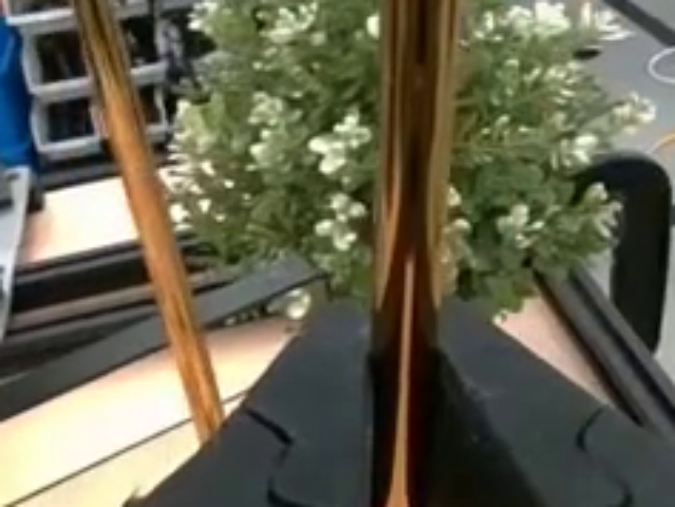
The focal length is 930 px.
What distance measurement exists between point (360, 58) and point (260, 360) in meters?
0.20

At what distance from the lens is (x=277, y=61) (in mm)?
327

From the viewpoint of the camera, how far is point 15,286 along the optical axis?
1.696 ft

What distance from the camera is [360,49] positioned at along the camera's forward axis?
0.31 meters

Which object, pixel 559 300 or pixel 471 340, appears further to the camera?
pixel 559 300

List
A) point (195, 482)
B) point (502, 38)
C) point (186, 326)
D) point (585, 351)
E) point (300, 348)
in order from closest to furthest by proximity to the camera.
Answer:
point (195, 482)
point (300, 348)
point (186, 326)
point (502, 38)
point (585, 351)

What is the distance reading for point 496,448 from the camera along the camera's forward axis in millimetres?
71

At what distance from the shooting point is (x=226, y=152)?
334 mm

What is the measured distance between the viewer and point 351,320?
0.318ft

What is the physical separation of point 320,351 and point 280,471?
0.078ft

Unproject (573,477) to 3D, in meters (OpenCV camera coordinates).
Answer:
(0.016, 0.015, 0.065)

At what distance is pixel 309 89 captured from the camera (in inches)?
12.47

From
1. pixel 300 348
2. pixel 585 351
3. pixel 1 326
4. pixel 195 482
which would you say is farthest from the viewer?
pixel 1 326

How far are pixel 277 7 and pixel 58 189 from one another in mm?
346

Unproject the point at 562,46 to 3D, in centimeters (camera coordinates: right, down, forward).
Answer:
(8.2, -7.6, 33.7)

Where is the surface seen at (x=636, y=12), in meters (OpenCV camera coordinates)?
(0.900, -0.727, 2.778)

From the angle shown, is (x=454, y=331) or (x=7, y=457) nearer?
(x=454, y=331)

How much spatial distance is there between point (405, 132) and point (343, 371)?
22 millimetres

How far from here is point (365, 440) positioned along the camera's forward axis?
0.07 metres

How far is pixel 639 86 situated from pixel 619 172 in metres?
2.04

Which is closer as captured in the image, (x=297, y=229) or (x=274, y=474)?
(x=274, y=474)

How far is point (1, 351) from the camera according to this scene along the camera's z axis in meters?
0.48

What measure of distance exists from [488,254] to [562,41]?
0.08 m
